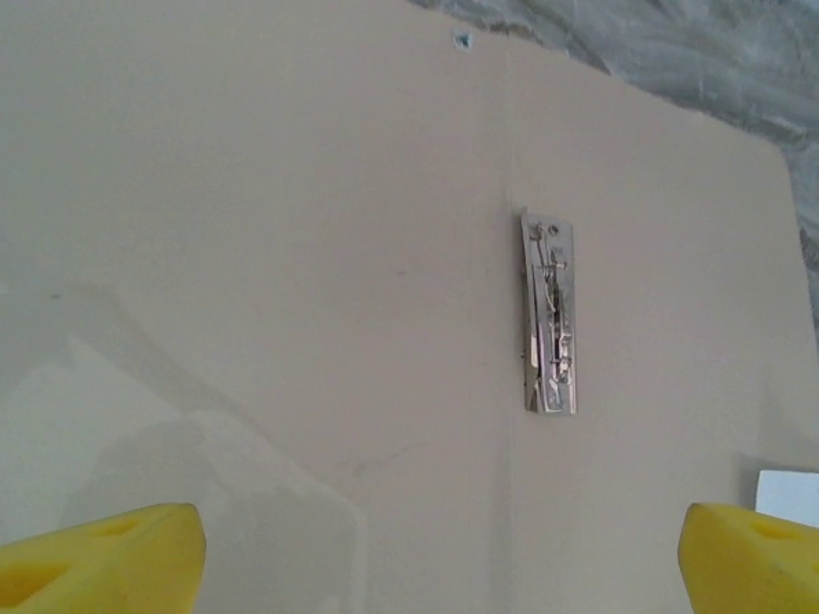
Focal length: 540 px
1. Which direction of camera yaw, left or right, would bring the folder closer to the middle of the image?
left
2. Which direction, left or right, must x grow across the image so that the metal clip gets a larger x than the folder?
right
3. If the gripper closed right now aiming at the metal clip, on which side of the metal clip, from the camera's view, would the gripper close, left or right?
left
